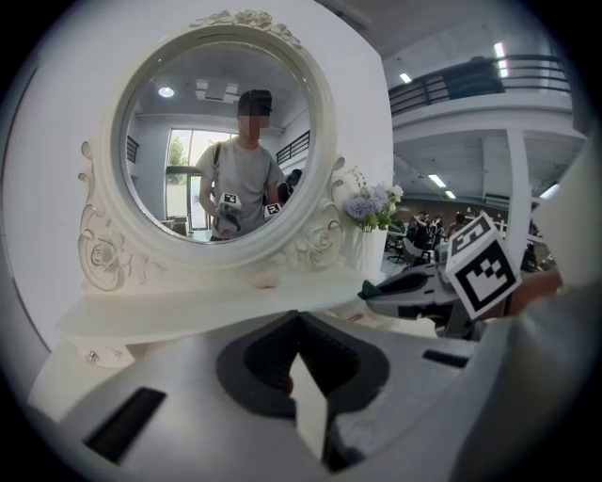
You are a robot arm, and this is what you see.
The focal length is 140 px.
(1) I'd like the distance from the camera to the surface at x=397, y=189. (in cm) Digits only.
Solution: 35.3
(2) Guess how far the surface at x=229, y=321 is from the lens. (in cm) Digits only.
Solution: 19.4
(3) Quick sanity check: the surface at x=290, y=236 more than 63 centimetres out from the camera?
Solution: No
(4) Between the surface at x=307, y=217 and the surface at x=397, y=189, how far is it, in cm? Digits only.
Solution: 28.4
